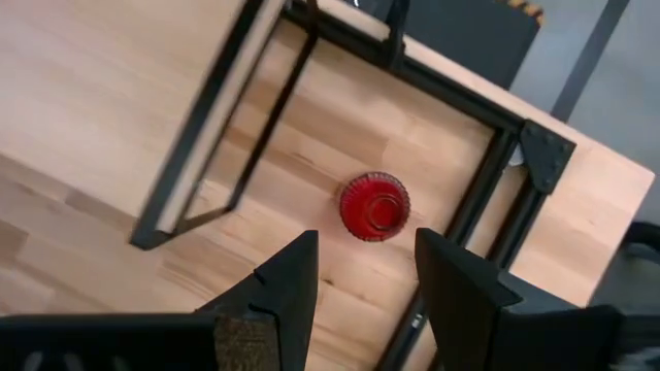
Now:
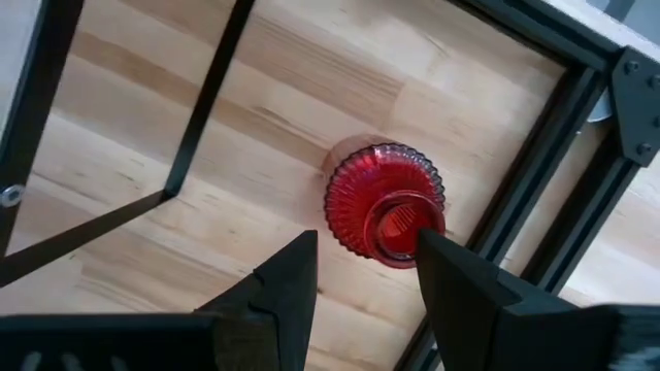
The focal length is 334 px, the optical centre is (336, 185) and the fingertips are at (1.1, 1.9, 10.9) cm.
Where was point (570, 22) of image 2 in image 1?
[491, 103]
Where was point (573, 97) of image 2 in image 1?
[498, 149]
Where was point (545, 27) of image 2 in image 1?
[476, 106]
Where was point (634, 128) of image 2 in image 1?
[539, 169]
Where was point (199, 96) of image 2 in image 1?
[256, 145]
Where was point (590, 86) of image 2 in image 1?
[508, 142]
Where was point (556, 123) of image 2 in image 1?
[489, 165]
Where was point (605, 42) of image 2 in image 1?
[514, 115]
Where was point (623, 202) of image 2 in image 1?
[539, 219]
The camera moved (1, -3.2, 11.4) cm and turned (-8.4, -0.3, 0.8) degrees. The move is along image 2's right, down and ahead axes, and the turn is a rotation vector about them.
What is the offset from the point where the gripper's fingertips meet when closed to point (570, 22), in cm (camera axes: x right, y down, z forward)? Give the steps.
Same point in image 1: (491, 103)
Lens distortion: small
Without the rotation = (491, 103) rotated by (8.4, 0.3, -0.8) degrees = (499, 46)
Shift in x = 499 − 570 = -71 px
Pixels from centre = 499 − 336 = 163 px
Depth = (focal length × move right − pixels from centre × move ahead) / shift = (334 × 1 − 163 × 11.4) / (-71) = (334 − 1858.2) / (-71) = -1524.2 / (-71) = 21.5 cm
Right of the camera ≈ 15.3 cm
Down from the camera ≈ -10.7 cm
From the fingertips = (right, down, depth) − fingertips = (15.3, -10.7, 21.5) − (1.1, 1.9, 10.9) = (14.2, -12.6, 10.6) cm
Between the fingers? no
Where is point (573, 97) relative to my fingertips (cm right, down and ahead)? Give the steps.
Same point in image 1: (498, 149)
Lens distortion: small
Without the rotation = (498, 149) rotated by (8.4, 0.3, -0.8) degrees = (504, 96)
Shift in x = 504 − 573 = -69 px
Pixels from centre = 504 − 336 = 168 px
Depth = (focal length × move right − pixels from centre × move ahead) / shift = (334 × 1 − 168 × 11.4) / (-69) = (334 − 1915.2) / (-69) = -1581.2 / (-69) = 22.9 cm
Right of the camera ≈ 16.5 cm
Down from the camera ≈ -6.2 cm
From the fingertips = (right, down, depth) − fingertips = (16.5, -6.2, 22.9) − (1.1, 1.9, 10.9) = (15.4, -8.1, 12.0) cm
Between the fingers? no
